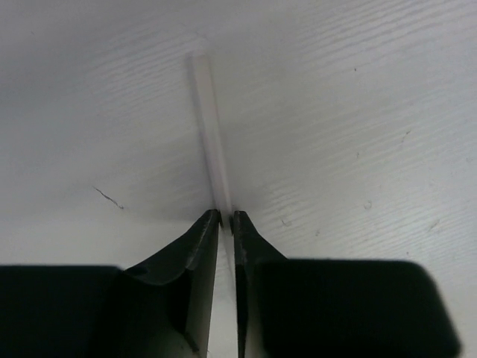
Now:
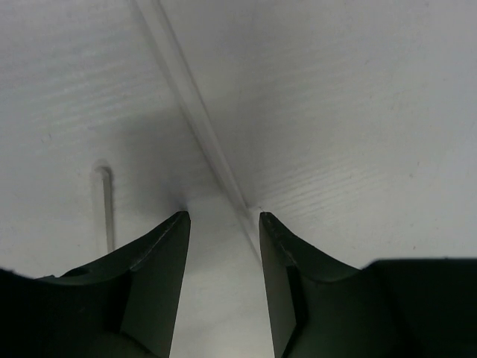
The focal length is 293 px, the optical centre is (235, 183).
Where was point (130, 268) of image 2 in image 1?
on the gripper
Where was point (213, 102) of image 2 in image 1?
out of view
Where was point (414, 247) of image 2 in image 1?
out of view
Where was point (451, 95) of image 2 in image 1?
out of view
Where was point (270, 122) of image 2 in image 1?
out of view
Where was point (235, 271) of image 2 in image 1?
out of view
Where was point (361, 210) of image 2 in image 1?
out of view
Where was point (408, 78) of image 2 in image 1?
out of view
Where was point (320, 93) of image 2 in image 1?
out of view
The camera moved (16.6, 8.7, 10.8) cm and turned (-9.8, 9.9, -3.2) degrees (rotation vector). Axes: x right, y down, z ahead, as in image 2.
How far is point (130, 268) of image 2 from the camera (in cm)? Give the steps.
Same point in image 1: it moves with the camera, so can't triangulate
Depth ≈ 7.5 cm
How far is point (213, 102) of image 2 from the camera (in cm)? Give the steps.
Same point in image 1: out of view, so can't triangulate
Depth ≈ 12.0 cm
